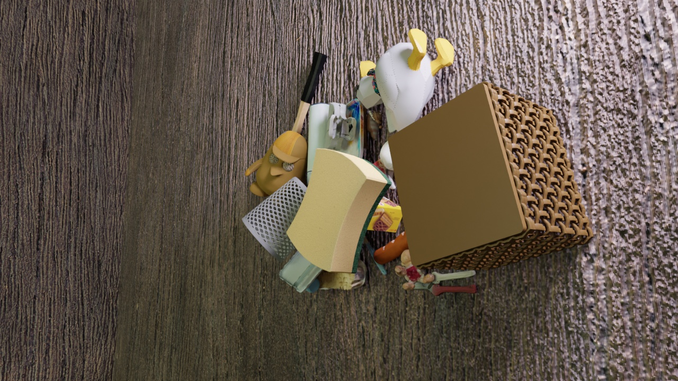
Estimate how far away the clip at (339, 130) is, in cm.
125.1
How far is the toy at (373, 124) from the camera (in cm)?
121.3
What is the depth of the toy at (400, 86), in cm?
109.8
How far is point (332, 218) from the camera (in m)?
1.05
